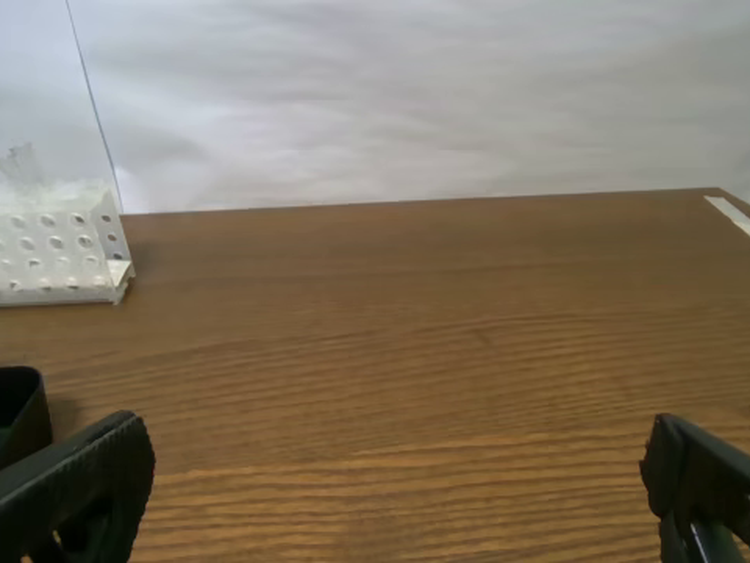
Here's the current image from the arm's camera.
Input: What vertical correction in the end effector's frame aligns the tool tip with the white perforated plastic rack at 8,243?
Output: 8.9 cm down.
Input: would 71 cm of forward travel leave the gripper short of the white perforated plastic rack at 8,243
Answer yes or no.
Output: No.
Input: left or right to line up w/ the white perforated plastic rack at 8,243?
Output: Left.
